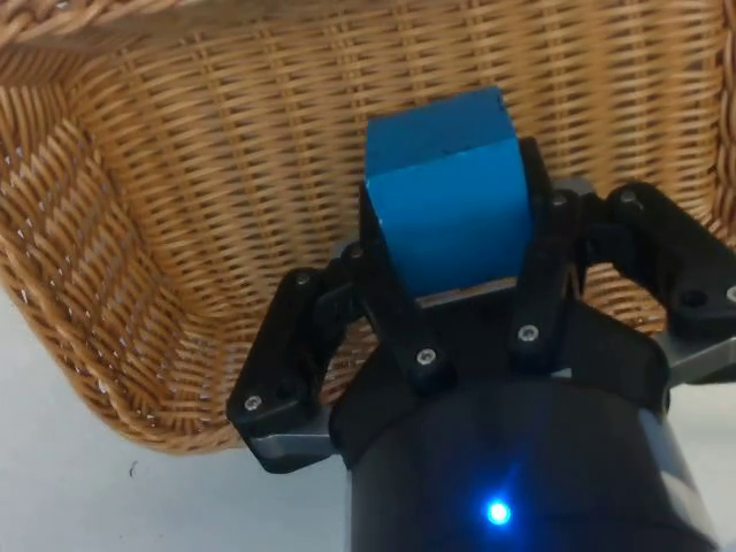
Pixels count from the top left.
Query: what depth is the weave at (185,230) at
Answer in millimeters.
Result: Close to 298 millimeters.
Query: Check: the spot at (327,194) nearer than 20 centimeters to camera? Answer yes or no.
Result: no
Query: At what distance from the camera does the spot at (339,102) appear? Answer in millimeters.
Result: It's 266 millimeters away.
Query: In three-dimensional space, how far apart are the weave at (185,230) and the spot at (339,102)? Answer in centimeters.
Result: Best guess: 8.7 centimeters.
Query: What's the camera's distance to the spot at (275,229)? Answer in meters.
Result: The camera is 0.298 meters from the spot at (275,229).
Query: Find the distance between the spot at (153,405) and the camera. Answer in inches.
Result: Approximately 11.9 inches.
